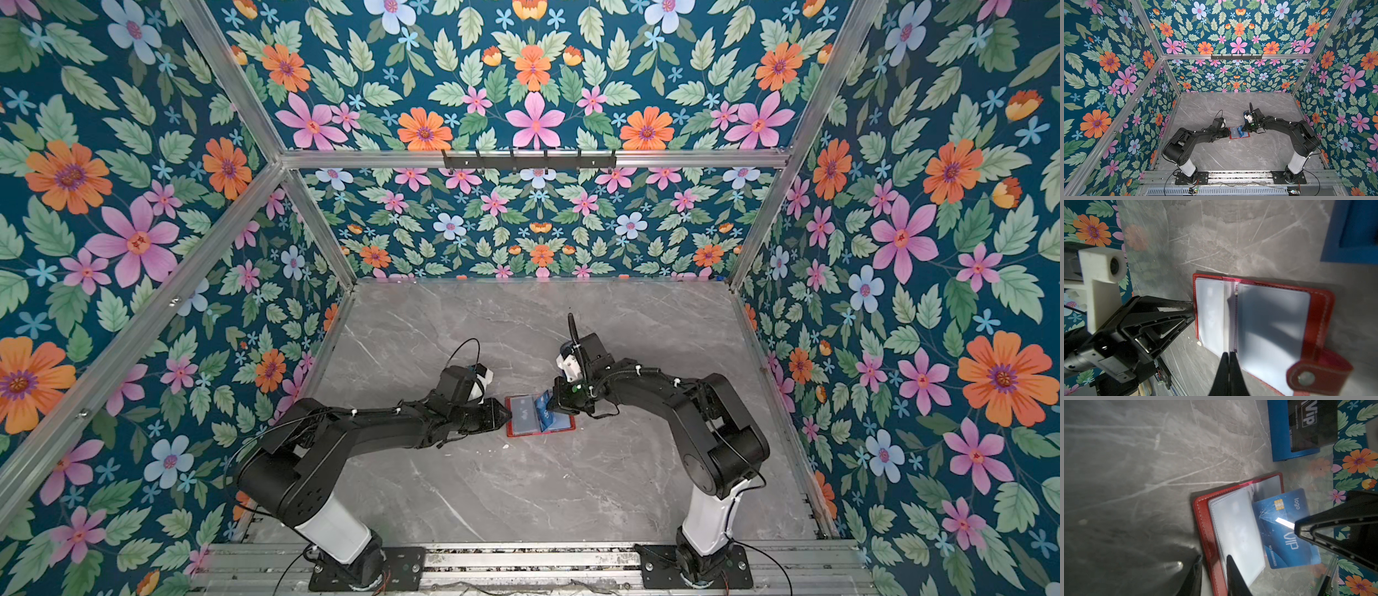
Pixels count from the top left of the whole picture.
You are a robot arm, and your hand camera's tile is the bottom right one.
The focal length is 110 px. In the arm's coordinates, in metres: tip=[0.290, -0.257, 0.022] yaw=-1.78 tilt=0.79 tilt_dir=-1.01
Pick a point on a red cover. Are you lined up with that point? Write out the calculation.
Red cover: pixel (1201, 519)
Spot straight below the gripper: (1212, 557)
Offset right in the image ≈ -0.011 m
Offset up in the image ≈ 0.033 m
Image right, in the arm's axes = (cos(yaw), sin(yaw)) = (cos(-1.78), sin(-1.78)) = (-0.208, -0.978)
Image up, in the arm's axes = (-sin(yaw), cos(yaw)) = (0.978, -0.208)
Move = offset right × image right + offset up × image up = -0.011 × (-0.208, -0.978) + 0.033 × (0.978, -0.208) = (0.035, 0.004) m
Goal = tip + move = (0.290, -0.257) + (0.035, 0.004) = (0.325, -0.253) m
Length of the move = √(0.035² + 0.004²) = 0.035 m
Lined up (within 0.02 m)? 0.035 ≥ 0.02, so no
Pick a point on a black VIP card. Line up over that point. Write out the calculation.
Black VIP card: pixel (1310, 422)
Spot straight below the gripper: (1212, 557)
Offset right in the image ≈ 0.132 m
Offset up in the image ≈ 0.149 m
Image right, in the arm's axes = (cos(yaw), sin(yaw)) = (cos(-1.78), sin(-1.78)) = (-0.208, -0.978)
Image up, in the arm's axes = (-sin(yaw), cos(yaw)) = (0.978, -0.208)
Move = offset right × image right + offset up × image up = 0.132 × (-0.208, -0.978) + 0.149 × (0.978, -0.208) = (0.118, -0.160) m
Goal = tip + move = (0.290, -0.257) + (0.118, -0.160) = (0.408, -0.417) m
Length of the move = √(0.118² + (-0.160)²) = 0.199 m
Lined up to begin with (within 0.02 m)? 0.199 ≥ 0.02, so no
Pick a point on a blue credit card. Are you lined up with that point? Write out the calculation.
Blue credit card: pixel (1275, 540)
Spot straight below the gripper: (1212, 557)
Offset right in the image ≈ 0.075 m
Offset up in the image ≈ 0.005 m
Image right, in the arm's axes = (cos(yaw), sin(yaw)) = (cos(-1.78), sin(-1.78)) = (-0.208, -0.978)
Image up, in the arm's axes = (-sin(yaw), cos(yaw)) = (0.978, -0.208)
Move = offset right × image right + offset up × image up = 0.075 × (-0.208, -0.978) + 0.005 × (0.978, -0.208) = (-0.011, -0.074) m
Goal = tip + move = (0.290, -0.257) + (-0.011, -0.074) = (0.279, -0.331) m
Length of the move = √((-0.011)² + (-0.074)²) = 0.075 m
Lined up (within 0.02 m)? 0.075 ≥ 0.02, so no
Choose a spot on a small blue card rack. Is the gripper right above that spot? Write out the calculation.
Small blue card rack: pixel (1279, 433)
Spot straight below the gripper: (1212, 557)
Offset right in the image ≈ 0.109 m
Offset up in the image ≈ 0.141 m
Image right, in the arm's axes = (cos(yaw), sin(yaw)) = (cos(-1.78), sin(-1.78)) = (-0.208, -0.978)
Image up, in the arm's axes = (-sin(yaw), cos(yaw)) = (0.978, -0.208)
Move = offset right × image right + offset up × image up = 0.109 × (-0.208, -0.978) + 0.141 × (0.978, -0.208) = (0.115, -0.136) m
Goal = tip + move = (0.290, -0.257) + (0.115, -0.136) = (0.405, -0.393) m
Length of the move = √(0.115² + (-0.136)²) = 0.178 m
Lined up (within 0.02 m)? 0.178 ≥ 0.02, so no
